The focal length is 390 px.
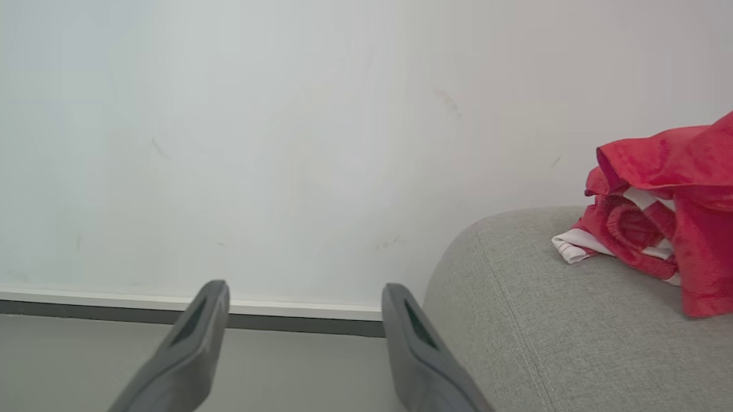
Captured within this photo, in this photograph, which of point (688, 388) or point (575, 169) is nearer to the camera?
point (688, 388)

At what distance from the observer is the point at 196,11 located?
517mm

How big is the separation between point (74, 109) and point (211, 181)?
232 millimetres

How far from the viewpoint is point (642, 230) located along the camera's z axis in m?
0.34

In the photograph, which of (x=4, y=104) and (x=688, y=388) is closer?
(x=688, y=388)

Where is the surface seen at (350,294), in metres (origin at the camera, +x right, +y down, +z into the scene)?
(-0.030, 0.160, 0.701)

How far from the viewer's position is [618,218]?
34.4 centimetres

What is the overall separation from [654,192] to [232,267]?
0.59 metres

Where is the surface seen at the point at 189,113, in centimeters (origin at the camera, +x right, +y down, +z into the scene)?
(-26.0, -13.7, 56.9)

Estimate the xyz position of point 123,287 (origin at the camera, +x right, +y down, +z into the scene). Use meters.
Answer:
(-0.485, 0.158, 0.704)

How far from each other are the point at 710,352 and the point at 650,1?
16.98 inches

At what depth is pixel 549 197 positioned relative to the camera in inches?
24.36

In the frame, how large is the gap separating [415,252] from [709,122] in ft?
1.37

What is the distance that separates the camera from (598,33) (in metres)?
0.53

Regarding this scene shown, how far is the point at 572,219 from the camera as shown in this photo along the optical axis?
1.405 feet

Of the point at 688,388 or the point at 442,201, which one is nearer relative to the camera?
the point at 688,388

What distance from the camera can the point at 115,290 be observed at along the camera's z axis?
706mm

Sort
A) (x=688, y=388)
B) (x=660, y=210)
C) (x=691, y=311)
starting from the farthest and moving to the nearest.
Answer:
1. (x=660, y=210)
2. (x=691, y=311)
3. (x=688, y=388)

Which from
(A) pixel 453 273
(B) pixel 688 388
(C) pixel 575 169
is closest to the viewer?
(B) pixel 688 388

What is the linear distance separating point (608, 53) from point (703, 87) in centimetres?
13.3

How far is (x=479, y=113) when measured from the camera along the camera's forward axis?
570 mm

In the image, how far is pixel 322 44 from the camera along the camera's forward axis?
0.54 m

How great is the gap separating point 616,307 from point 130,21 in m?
0.63
